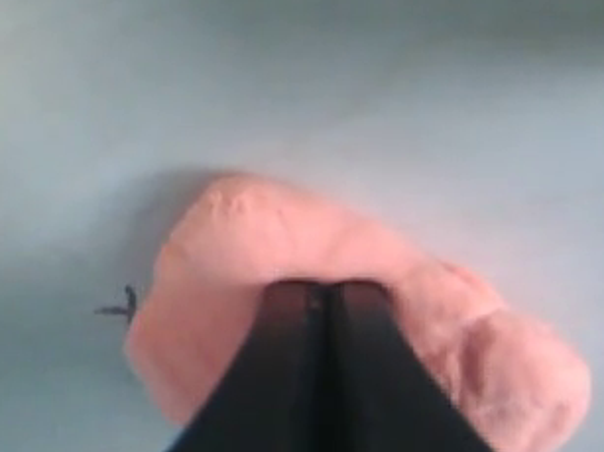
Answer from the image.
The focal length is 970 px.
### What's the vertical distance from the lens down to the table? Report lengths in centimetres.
9.7 centimetres

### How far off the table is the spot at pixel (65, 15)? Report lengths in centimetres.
0.0 centimetres

